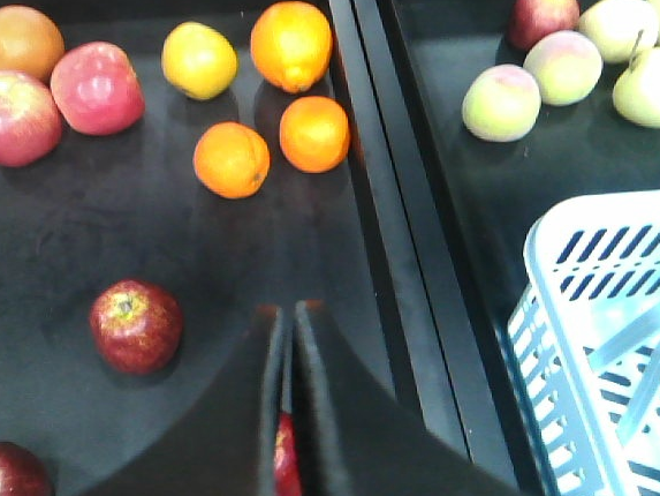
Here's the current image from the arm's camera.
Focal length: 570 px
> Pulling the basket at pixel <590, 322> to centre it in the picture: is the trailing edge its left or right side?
Right.
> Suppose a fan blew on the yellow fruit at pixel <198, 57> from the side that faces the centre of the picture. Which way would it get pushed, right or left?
Left.
